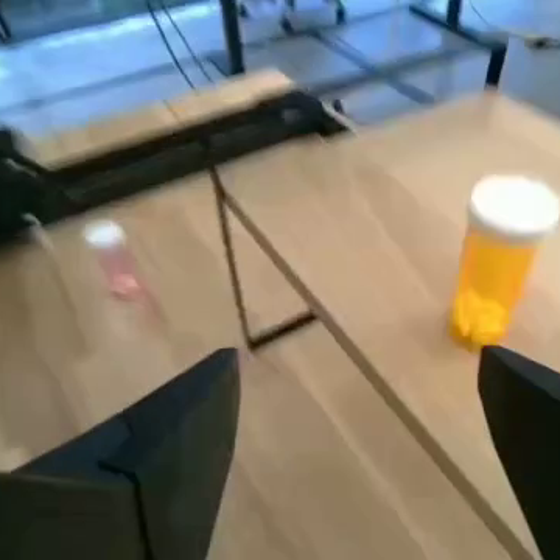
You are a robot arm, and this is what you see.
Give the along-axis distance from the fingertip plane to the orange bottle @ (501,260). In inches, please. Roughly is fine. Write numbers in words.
Two inches.
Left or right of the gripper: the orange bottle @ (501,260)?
Right.
